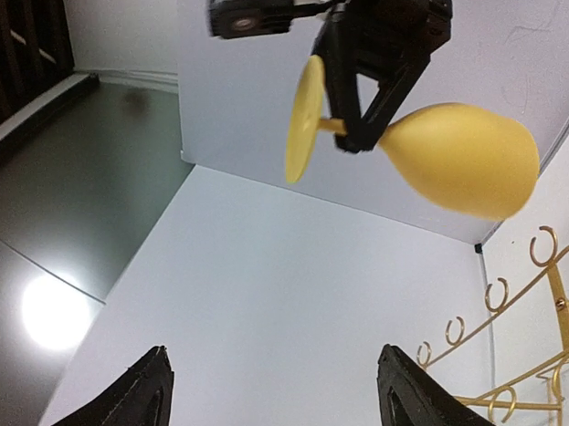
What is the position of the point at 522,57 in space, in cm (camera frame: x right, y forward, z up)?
(51.5, 47.2, 32.7)

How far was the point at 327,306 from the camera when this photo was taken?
67.7cm

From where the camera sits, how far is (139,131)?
3.584ft

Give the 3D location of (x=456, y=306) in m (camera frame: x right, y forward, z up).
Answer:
(0.449, 0.705, -0.245)

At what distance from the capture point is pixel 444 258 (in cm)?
80.9

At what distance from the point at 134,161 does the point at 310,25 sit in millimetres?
736

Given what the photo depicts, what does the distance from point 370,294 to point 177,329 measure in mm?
445

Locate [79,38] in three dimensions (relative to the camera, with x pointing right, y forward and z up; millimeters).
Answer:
(-1087, 1213, 919)

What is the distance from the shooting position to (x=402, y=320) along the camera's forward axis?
66.7cm

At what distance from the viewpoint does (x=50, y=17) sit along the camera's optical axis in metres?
1.048

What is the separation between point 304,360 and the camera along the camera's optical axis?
584 millimetres

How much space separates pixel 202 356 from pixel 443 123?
1.913ft

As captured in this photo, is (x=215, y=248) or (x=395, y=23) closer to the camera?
(x=395, y=23)

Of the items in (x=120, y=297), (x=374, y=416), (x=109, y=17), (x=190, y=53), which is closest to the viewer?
(x=374, y=416)

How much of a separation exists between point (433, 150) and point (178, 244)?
0.676 metres

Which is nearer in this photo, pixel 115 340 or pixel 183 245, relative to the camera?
pixel 115 340

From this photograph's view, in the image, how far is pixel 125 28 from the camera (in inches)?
45.08

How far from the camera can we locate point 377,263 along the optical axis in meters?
0.772

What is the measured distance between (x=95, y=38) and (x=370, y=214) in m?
1.533

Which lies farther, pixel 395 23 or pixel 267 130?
pixel 267 130

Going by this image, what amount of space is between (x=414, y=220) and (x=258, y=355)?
1.919 ft

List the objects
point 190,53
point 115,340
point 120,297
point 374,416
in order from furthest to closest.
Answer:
point 190,53
point 120,297
point 115,340
point 374,416

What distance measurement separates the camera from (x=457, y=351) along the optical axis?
0.616 meters
